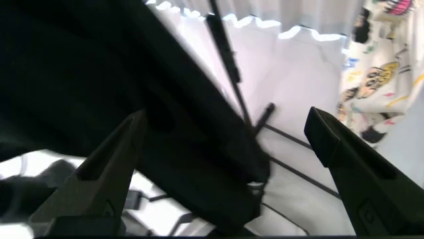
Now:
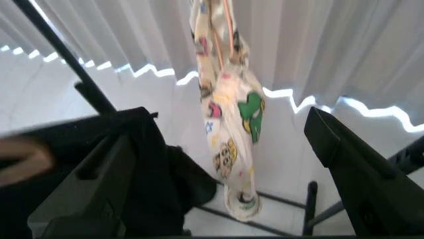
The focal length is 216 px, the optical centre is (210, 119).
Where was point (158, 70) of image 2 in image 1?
[262, 19]
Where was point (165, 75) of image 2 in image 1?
[269, 26]
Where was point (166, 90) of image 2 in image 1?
[267, 43]
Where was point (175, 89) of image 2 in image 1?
[276, 43]
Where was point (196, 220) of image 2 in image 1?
[280, 176]
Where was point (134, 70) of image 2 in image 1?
[238, 19]
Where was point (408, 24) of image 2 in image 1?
out of view
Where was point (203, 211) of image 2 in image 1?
[289, 170]
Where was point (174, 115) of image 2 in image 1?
[272, 70]
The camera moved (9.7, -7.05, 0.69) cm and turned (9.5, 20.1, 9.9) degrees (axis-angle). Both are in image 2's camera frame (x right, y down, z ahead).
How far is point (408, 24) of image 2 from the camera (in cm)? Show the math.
Same point in image 1: out of view, so can't triangulate
Estimated depth ≈ 83.0 cm
